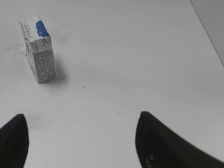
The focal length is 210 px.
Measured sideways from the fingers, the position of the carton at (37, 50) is 0.068 m left.
